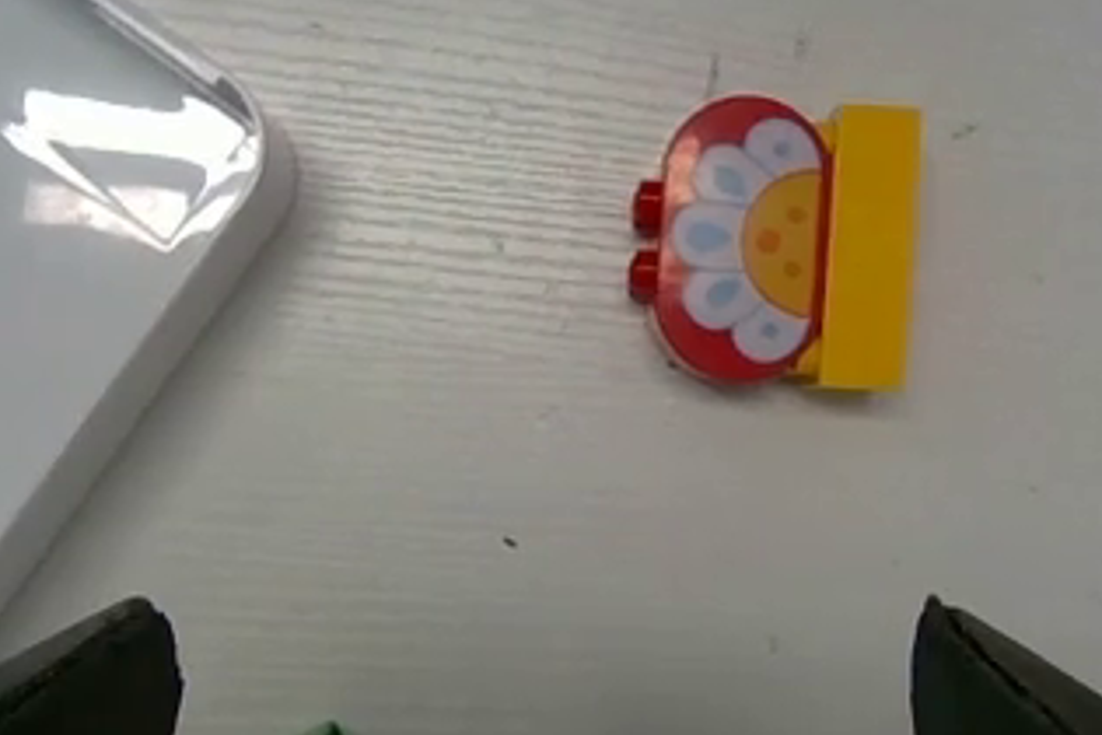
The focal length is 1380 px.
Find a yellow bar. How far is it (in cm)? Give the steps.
Pixel: (872, 250)
Edge pixels: (848, 389), (877, 107)
Apparent size = sqrt((877 - 848)^2 + (389 - 107)^2) = 283 px
Actual size ≈ 6.3 cm
Distance from the camera = focal length * actual size / apparent size = 1380 * 6.3 / 283 = 30.7 cm
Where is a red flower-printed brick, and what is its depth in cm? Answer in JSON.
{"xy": [736, 250], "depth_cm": 30.7}
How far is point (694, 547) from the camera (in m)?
0.342
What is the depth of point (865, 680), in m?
0.346
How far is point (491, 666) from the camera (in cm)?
34.1
